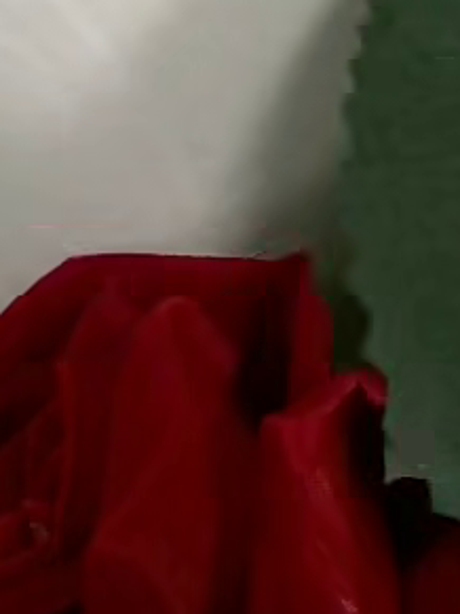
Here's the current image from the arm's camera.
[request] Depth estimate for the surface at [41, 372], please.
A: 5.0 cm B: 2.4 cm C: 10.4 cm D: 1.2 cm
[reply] C
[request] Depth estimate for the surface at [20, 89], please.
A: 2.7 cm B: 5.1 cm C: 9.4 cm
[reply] C
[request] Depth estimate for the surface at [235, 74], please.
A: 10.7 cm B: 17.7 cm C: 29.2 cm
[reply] A
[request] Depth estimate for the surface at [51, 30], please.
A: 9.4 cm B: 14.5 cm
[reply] A
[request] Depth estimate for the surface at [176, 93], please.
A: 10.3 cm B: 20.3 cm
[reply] A
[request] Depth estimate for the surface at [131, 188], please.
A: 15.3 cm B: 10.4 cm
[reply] B
